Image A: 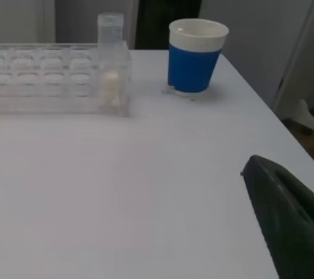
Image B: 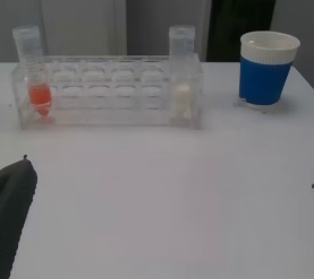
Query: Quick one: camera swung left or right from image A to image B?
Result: left
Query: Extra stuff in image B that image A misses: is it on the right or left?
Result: left
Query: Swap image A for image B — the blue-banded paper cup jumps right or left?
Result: right
